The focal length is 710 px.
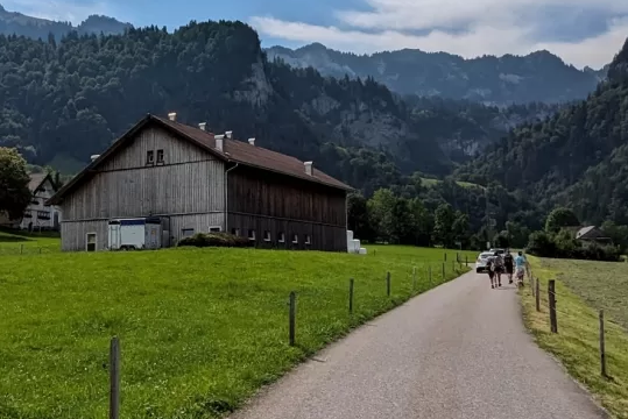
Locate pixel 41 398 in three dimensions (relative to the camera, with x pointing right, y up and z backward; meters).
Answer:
(-4.00, -2.77, -10.69)

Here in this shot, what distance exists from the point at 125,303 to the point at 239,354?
7.61 meters

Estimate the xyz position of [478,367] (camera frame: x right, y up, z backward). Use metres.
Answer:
(3.46, -3.30, -15.07)

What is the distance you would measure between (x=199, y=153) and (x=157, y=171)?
395 cm

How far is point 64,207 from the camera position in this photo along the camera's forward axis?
189ft

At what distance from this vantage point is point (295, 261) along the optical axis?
36751 mm

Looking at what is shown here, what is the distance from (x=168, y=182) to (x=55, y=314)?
1365 inches

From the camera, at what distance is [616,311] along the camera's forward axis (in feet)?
121

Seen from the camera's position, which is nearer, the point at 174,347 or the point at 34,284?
the point at 174,347

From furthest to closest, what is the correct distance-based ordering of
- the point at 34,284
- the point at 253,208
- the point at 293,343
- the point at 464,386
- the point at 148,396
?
1. the point at 253,208
2. the point at 34,284
3. the point at 293,343
4. the point at 464,386
5. the point at 148,396

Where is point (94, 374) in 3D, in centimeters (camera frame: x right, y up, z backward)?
(-376, -281, -1243)

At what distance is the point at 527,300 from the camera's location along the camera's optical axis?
103 feet

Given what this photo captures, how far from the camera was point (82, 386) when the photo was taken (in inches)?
451

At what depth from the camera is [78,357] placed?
13608 millimetres

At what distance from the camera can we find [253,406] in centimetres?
1132

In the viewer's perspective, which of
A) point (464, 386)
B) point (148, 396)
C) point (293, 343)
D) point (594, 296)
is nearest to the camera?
point (148, 396)

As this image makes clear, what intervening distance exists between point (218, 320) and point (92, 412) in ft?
27.7

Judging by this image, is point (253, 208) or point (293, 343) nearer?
point (293, 343)

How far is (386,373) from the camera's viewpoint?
46.2ft

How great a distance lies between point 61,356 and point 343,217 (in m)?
55.0

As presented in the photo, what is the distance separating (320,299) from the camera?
78.8 feet

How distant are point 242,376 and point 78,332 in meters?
5.51

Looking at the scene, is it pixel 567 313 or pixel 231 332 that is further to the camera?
pixel 567 313
